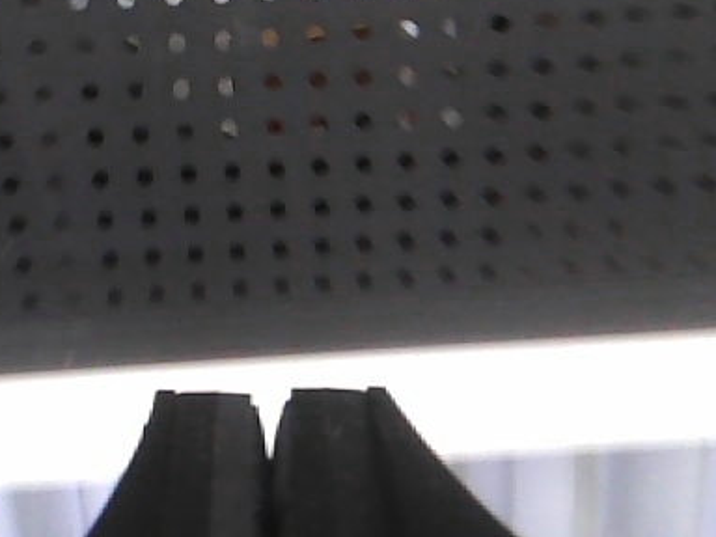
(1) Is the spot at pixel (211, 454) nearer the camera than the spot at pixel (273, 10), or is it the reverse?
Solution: spot at pixel (211, 454)
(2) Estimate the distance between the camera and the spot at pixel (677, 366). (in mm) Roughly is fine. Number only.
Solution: 376
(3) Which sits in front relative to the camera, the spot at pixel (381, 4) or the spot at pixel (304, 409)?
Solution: spot at pixel (304, 409)
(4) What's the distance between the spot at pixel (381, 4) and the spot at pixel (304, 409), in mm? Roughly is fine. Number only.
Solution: 233
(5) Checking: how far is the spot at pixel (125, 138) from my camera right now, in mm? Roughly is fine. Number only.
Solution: 322
